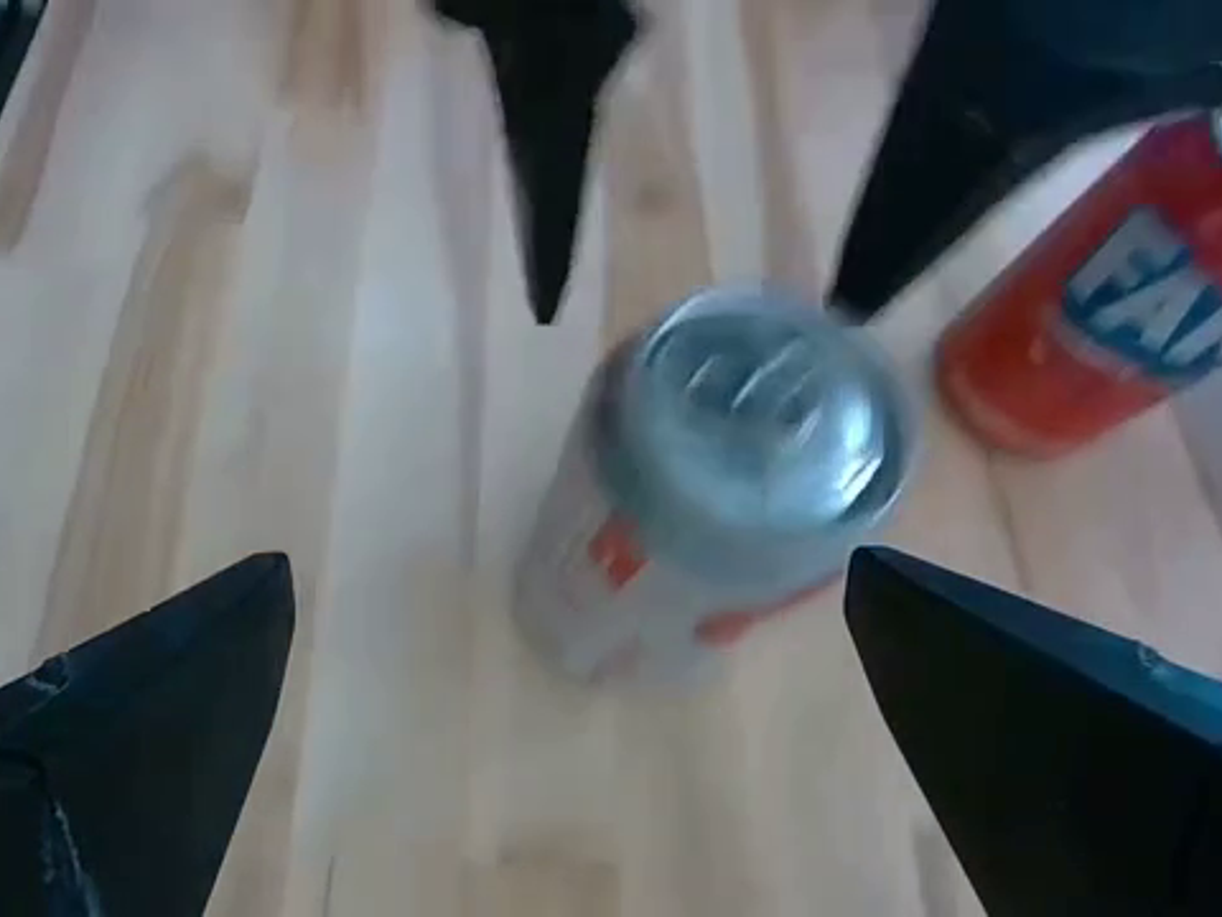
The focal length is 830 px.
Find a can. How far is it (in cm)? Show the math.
Position in the image: (1174, 268)
Edges: (1097, 183), (1212, 370)
Size in the image = sqrt((1212 - 1097)**2 + (370 - 183)**2) = 220 px
True size ~ 6.3 cm
Depth = focal length * true size / size in the image = 830 * 6.3 / 220 = 23.8 cm
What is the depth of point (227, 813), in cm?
8.9
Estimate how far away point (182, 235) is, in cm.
29.8
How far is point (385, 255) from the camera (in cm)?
30.6
